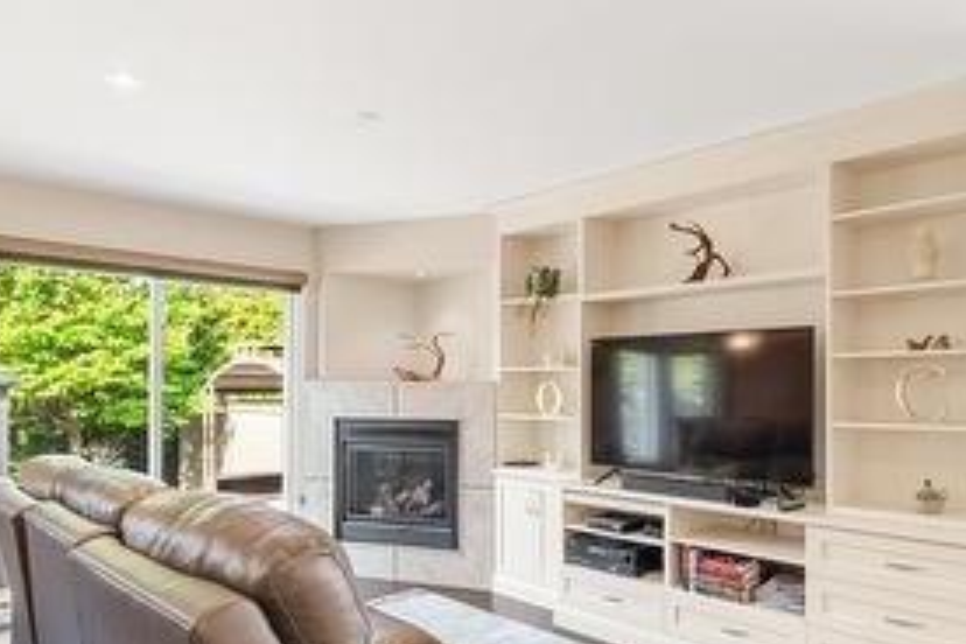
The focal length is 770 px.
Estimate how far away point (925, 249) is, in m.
3.086
